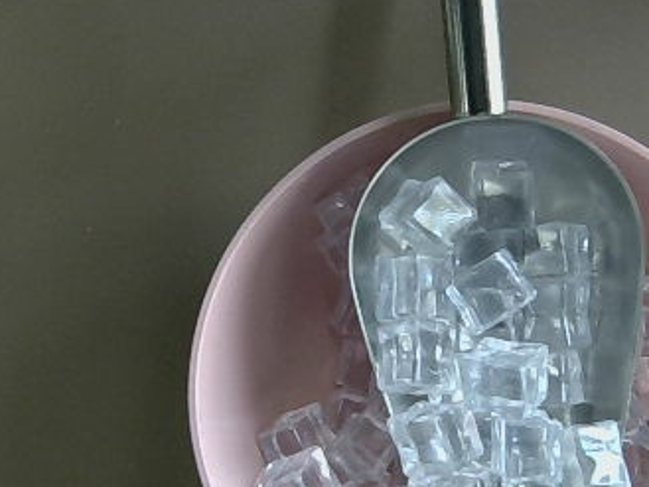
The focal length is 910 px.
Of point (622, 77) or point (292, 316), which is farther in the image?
point (622, 77)

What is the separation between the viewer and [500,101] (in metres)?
0.293

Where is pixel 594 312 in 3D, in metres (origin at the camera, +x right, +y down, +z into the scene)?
(0.092, 0.023, 0.306)

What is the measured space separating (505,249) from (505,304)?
1.9 cm

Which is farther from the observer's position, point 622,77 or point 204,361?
point 622,77

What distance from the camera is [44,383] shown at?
1.352ft

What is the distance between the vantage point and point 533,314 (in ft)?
1.005

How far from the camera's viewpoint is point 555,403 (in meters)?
0.302

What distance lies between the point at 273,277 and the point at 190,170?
0.099m

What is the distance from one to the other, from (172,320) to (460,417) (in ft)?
0.523

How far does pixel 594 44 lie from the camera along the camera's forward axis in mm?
411

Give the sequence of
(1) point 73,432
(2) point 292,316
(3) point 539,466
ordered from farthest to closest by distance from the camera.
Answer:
(1) point 73,432 → (2) point 292,316 → (3) point 539,466

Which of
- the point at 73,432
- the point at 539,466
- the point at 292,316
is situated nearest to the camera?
the point at 539,466

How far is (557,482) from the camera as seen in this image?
0.293m

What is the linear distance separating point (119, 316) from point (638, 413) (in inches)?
8.91

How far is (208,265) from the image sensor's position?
413 millimetres

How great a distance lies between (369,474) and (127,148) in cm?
18.8

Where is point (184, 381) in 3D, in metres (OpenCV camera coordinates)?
(-0.062, 0.061, 0.406)

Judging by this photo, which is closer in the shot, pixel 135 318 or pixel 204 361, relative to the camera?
pixel 204 361

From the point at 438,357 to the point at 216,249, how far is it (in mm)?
144

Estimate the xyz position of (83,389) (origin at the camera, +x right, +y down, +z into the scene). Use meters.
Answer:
(-0.107, 0.065, 0.410)

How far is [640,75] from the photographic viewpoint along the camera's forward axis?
406 mm

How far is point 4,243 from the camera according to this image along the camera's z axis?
1.392 ft
